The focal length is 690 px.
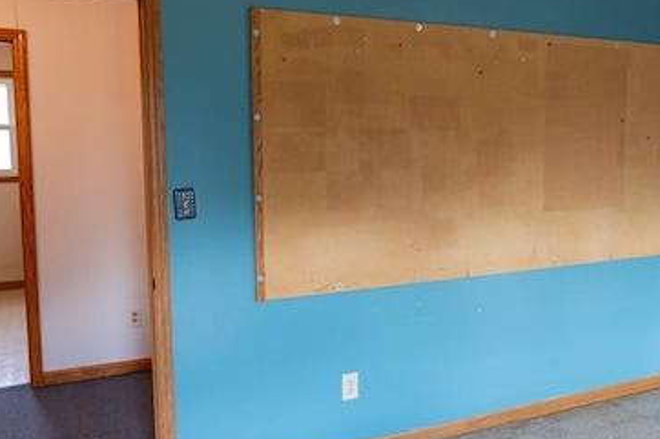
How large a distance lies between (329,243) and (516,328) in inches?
42.7

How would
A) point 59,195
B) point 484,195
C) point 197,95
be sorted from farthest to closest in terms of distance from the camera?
point 59,195 → point 484,195 → point 197,95

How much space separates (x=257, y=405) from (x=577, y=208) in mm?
1777

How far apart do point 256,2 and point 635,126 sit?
2.04 m

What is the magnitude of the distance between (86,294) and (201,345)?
5.82 ft

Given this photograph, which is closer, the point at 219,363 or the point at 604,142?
the point at 219,363

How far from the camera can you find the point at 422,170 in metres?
3.00

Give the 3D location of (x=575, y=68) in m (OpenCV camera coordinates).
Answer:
(1.19, -0.74, 3.24)

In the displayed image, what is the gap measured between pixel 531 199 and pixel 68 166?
2648 mm

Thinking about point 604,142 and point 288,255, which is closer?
point 288,255

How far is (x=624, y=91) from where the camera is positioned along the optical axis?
3376 mm

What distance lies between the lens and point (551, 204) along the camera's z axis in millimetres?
3279

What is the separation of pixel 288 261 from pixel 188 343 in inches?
19.1

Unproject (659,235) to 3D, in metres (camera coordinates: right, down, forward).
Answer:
(1.79, 0.09, 3.58)

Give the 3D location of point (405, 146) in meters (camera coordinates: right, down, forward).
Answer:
(0.33, -0.31, 2.96)

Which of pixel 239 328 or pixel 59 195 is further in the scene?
pixel 59 195

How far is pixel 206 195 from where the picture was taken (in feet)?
8.86

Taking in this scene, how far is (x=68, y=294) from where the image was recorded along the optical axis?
13.9 ft

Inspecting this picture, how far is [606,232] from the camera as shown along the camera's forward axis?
135 inches

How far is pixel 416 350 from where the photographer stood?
3103 millimetres

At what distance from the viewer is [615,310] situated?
139 inches

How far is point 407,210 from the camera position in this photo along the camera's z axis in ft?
9.84

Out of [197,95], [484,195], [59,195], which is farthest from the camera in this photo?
[59,195]
